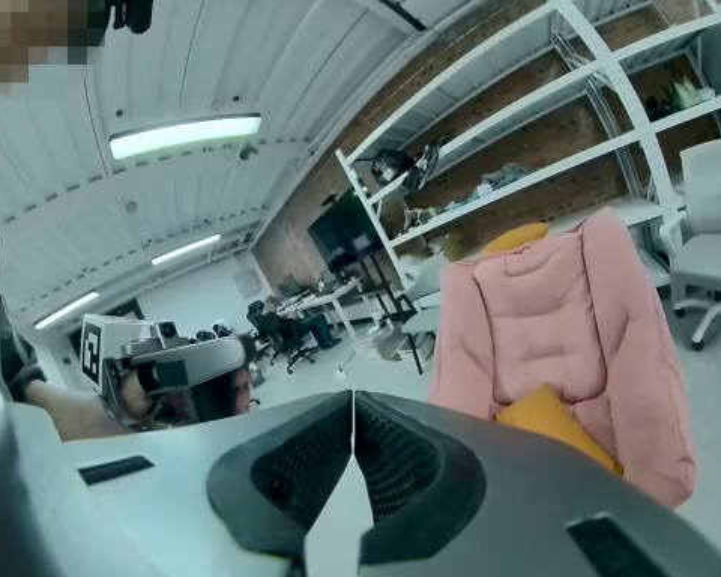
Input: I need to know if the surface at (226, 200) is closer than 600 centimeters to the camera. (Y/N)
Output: Y
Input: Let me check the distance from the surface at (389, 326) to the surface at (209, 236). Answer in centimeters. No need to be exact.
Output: about 347 centimeters
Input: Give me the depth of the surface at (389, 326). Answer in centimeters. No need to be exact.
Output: about 256 centimeters
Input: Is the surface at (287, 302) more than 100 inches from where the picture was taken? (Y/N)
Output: Y
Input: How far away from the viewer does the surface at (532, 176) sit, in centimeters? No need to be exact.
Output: about 109 centimeters
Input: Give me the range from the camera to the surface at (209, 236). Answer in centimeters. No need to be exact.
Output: about 356 centimeters
